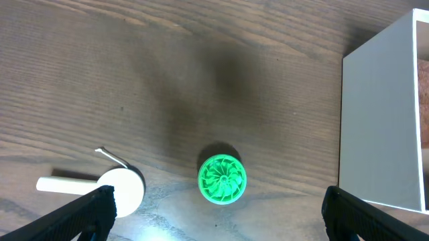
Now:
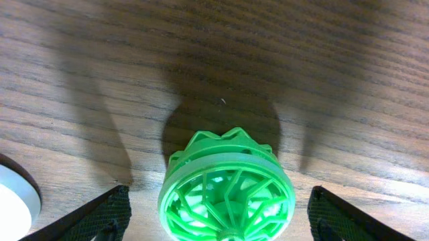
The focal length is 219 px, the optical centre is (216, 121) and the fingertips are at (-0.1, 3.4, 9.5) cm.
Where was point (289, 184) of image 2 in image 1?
[240, 165]
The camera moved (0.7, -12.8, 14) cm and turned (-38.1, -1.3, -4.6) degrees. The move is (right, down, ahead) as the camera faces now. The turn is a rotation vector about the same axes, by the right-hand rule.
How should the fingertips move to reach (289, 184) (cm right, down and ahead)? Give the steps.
In image 1: (240, 165)
Lens distortion: small
With the camera's turn undone = (240, 165) rotated by (38.1, 1.3, 4.6) degrees = (250, 13)
Parallax in y = 13 − 184 = -171 px
Pixels from centre = 13 − 121 = -108 px
Depth = (focal length × move down − pixels from centre × move ahead) / parallax = (219 × (-12.8) − (-108) × 14) / (-171) = (-2803.2 − (-1512)) / (-171) = -1291.2 / (-171) = 7.6 cm
Right of the camera = (x − centre x) × depth / focal length = (289 − 216) × 7.6 / 219 = 2.5 cm
Down from the camera = (y − centre y) × depth / focal length = (184 − 121) × 7.6 / 219 = 2.2 cm
Offset = (right, down, depth) − fingertips = (2.5, 2.2, 7.6) − (-0.1, 3.4, 9.5) = (2.6, -1.2, -1.9) cm
Between the fingers? no
